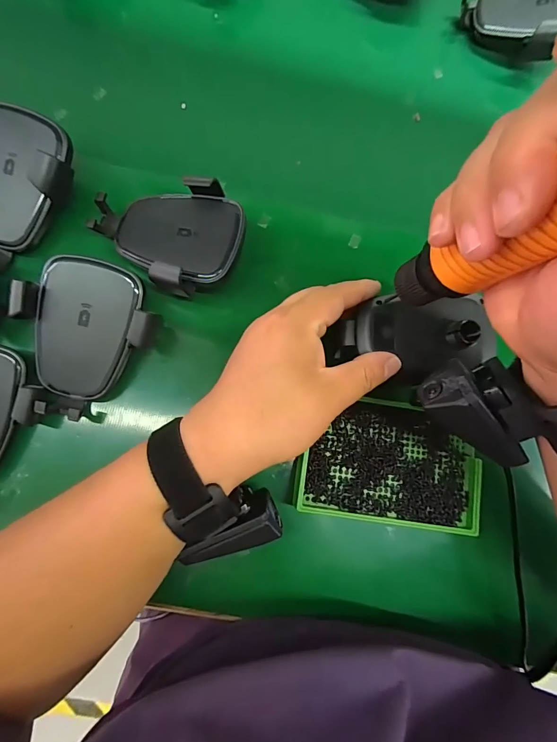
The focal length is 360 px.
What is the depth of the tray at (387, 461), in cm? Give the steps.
Edge pixels: (298, 461), (481, 487)
Actual span ≈ 14.6 cm
Apparent span = sqrt((481 - 298)^2 + (487 - 461)^2) = 185 px
Depth = focal length * actual span / apparent span = 360 * 14.6 / 185 = 28.4 cm
